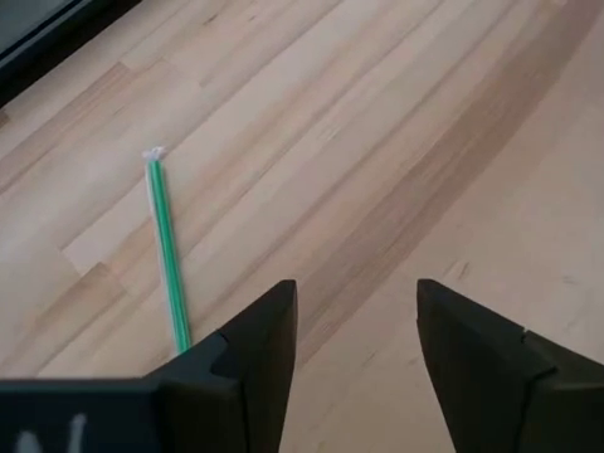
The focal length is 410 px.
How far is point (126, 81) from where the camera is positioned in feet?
0.88

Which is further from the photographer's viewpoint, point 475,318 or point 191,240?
point 191,240

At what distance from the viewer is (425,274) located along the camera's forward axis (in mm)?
179

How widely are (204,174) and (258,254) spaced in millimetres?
59

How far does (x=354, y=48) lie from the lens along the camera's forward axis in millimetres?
245

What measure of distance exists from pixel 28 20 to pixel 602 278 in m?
0.39

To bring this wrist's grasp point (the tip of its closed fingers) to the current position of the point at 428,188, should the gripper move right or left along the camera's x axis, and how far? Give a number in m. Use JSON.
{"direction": "right", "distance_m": 0.046}

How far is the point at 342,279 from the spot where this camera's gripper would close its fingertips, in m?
0.08

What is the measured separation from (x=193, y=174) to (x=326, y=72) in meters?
0.10

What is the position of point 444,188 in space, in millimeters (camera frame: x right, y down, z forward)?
(70, -19, 196)

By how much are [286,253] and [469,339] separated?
12.9cm

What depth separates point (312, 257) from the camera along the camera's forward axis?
0.19 meters

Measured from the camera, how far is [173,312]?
0.19m

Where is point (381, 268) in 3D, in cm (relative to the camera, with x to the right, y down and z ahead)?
(3.7, 1.9, 18.5)

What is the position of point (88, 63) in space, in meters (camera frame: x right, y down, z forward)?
(-0.143, -0.110, 0.281)

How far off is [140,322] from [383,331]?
0.11 metres

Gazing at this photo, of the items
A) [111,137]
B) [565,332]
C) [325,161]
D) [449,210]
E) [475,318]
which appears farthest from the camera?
[111,137]

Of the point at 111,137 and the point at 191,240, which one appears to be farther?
the point at 111,137

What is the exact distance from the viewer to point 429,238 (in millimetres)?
186

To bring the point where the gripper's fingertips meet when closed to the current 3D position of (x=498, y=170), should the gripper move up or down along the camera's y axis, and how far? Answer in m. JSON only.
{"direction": "up", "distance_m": 0.048}

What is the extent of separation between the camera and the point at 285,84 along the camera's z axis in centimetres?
24.2

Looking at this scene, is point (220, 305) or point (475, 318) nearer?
point (475, 318)

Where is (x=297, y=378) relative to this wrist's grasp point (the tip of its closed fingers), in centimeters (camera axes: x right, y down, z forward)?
(-1.8, 4.4, 6.3)

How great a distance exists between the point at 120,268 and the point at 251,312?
0.15m

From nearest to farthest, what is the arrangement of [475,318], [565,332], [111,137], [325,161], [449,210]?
[475,318] → [565,332] → [449,210] → [325,161] → [111,137]

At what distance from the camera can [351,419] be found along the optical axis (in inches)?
6.34

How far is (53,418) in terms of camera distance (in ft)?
0.12
